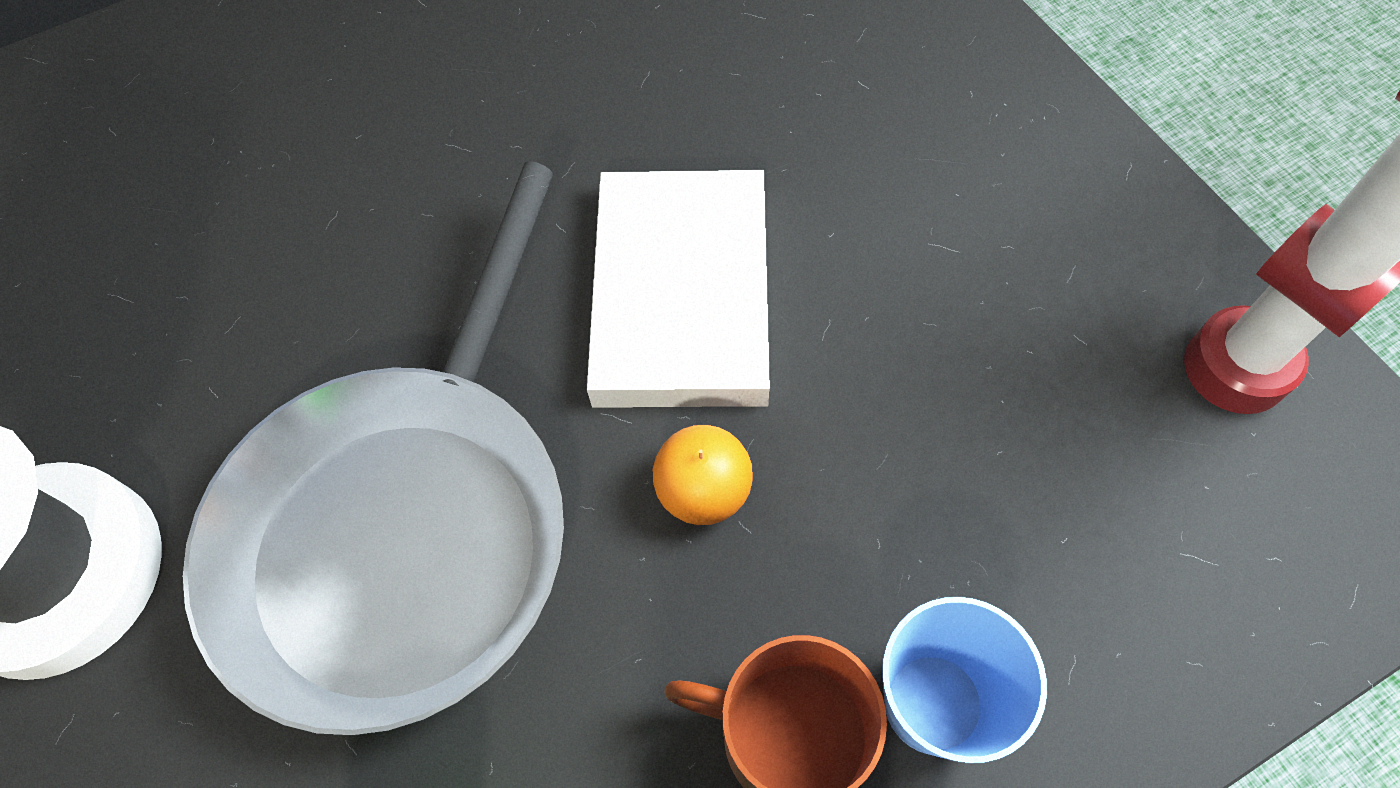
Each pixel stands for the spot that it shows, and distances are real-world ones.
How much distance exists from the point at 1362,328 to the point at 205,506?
150.7cm

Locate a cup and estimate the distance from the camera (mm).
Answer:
(963, 681), 618 mm

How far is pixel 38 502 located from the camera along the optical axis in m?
0.60

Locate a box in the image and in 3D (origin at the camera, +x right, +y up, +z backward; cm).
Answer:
(680, 291), at (-1.4, 7.4, -71.7)

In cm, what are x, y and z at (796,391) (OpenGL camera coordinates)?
(6.9, 0.2, -71.3)

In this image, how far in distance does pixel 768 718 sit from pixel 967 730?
12.1cm

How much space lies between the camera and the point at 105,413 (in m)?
0.72

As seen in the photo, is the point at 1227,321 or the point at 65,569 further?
the point at 1227,321

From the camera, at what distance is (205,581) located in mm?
630

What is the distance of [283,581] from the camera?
66.0 cm

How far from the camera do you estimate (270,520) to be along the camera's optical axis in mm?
679

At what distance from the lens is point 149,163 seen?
0.82 m

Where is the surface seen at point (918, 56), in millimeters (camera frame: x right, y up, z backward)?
(186, 288, -848)

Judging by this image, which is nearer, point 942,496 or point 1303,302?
point 1303,302

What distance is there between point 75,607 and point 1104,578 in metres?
0.66

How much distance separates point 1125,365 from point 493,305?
0.45m

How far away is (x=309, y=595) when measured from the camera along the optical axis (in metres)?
0.66

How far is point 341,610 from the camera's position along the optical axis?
0.65 m
